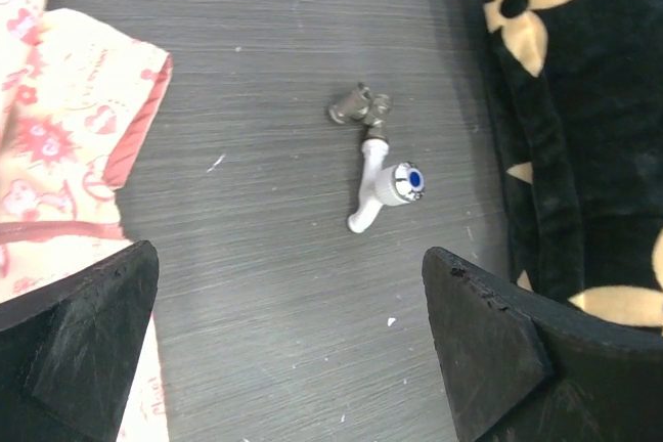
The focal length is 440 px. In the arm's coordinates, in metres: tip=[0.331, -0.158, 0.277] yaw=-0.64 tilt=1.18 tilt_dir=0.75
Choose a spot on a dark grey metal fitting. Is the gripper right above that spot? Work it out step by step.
Dark grey metal fitting: at (349, 108)
Spot straight below the gripper: (169, 293)
Error right in the image ≈ 0.167 m
Error up in the image ≈ 0.194 m
Image right, in the arm's axes = (cos(yaw), sin(yaw)) = (cos(-0.64), sin(-0.64)) = (0.802, -0.597)
Image up, in the arm's axes = (-sin(yaw), cos(yaw)) = (0.597, 0.802)
Move = error right · image right + error up · image up = 0.167 · (0.802, -0.597) + 0.194 · (0.597, 0.802) = (0.250, 0.056) m
Target = tip + move = (0.331, -0.158) + (0.250, 0.056) = (0.581, -0.102) m
Distance to move = √(0.250² + 0.056²) = 0.256 m
Lined up (within 0.02 m)? 0.256 ≥ 0.02, so no
